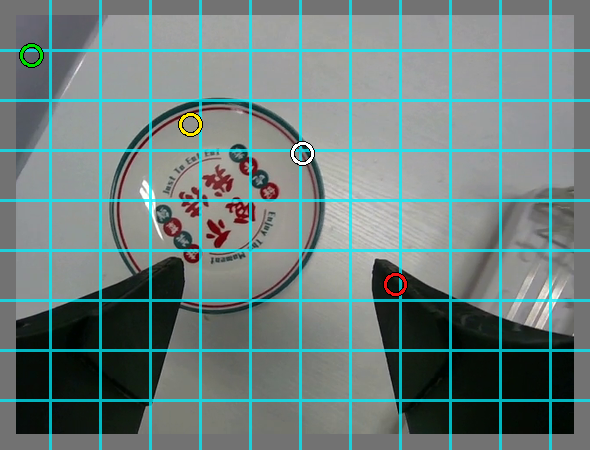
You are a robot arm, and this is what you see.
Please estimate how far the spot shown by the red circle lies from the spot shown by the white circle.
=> Approx. 25.2 cm
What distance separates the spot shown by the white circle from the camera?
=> Approx. 34.7 cm
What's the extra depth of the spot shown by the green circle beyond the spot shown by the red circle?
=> Approx. 23.9 cm
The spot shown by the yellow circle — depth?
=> Approx. 35.5 cm
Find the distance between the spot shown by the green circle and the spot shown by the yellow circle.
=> Approx. 18.2 cm
